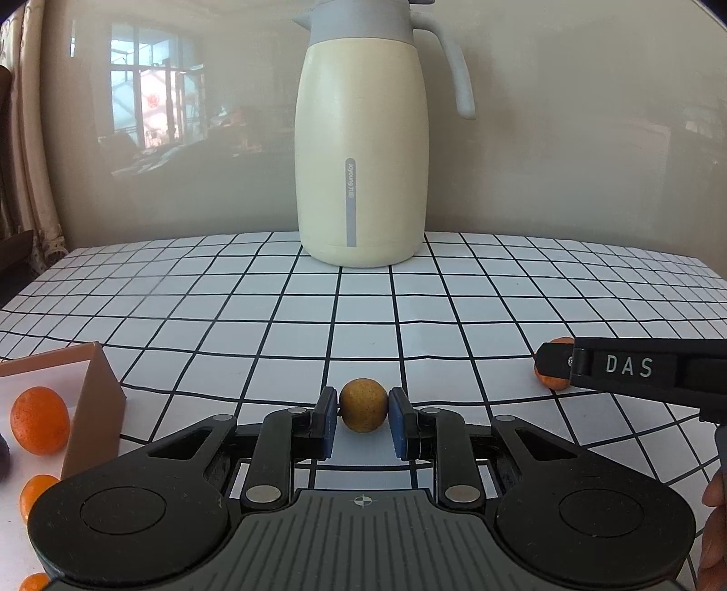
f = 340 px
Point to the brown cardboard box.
(x=93, y=409)
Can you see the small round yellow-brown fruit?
yes
